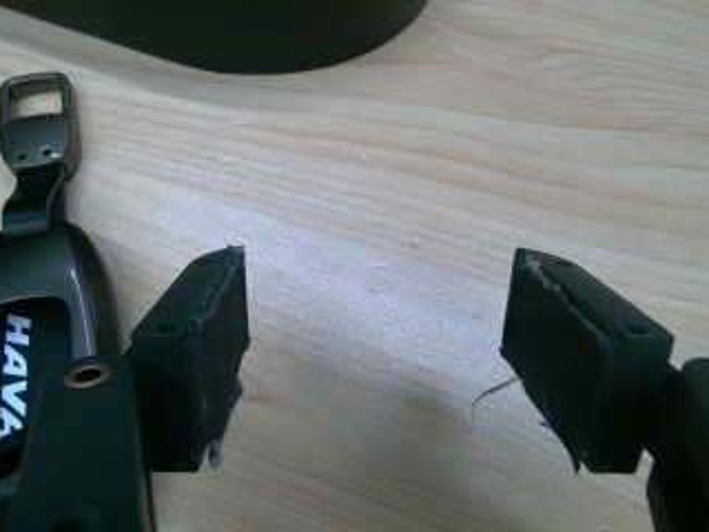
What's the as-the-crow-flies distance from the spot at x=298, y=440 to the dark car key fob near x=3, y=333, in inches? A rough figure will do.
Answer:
Approx. 3 in
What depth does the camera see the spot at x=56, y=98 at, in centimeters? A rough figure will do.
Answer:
Approx. 15 cm
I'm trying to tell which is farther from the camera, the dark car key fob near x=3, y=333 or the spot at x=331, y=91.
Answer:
The spot at x=331, y=91
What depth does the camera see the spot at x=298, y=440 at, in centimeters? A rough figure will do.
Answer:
Approx. 12 cm
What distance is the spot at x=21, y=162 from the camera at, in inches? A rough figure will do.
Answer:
Approx. 5 in
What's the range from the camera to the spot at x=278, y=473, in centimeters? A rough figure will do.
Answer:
Approx. 11 cm
